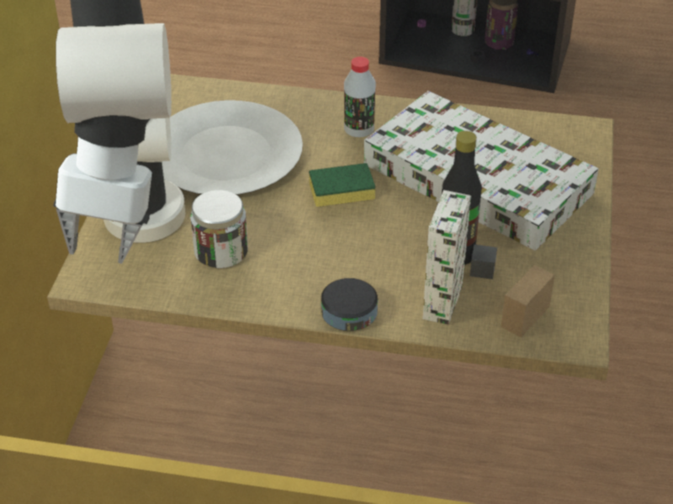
Next, the distance between the can at (349, 304) and the box at (505, 165).
=> 0.40 meters.
Would the can at (349, 304) make it through a 0.1 meters-wide passage?
=> Yes.
closer to camera: the plate at (230, 147) or the can at (349, 304)?
=> The can.
The box at (505, 165) — depth?
=> 2.02 meters.
